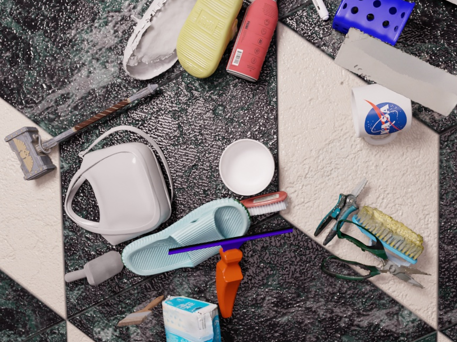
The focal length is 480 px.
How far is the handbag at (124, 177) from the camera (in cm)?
95.5
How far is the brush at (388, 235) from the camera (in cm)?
90.0
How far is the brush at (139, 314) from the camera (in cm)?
91.3
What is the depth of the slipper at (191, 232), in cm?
91.9
